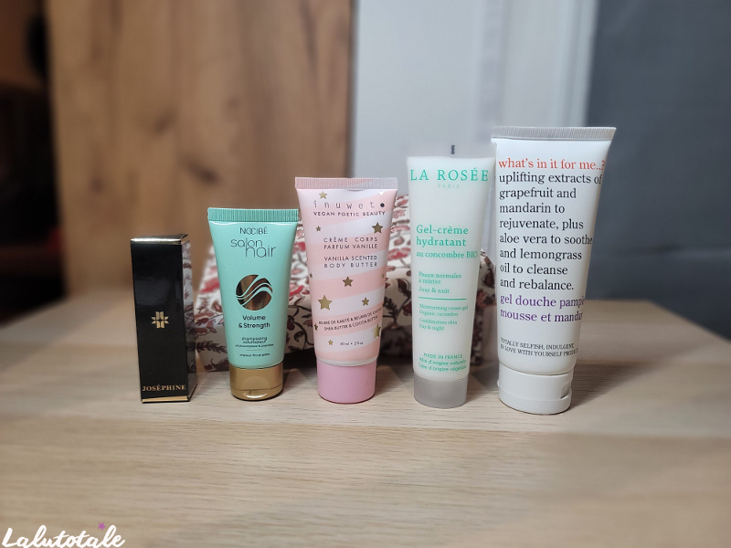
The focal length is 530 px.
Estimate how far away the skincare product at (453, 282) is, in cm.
29.8
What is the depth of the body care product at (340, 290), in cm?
30.6
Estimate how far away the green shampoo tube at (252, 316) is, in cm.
30.8
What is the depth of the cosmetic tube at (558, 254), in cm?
29.5
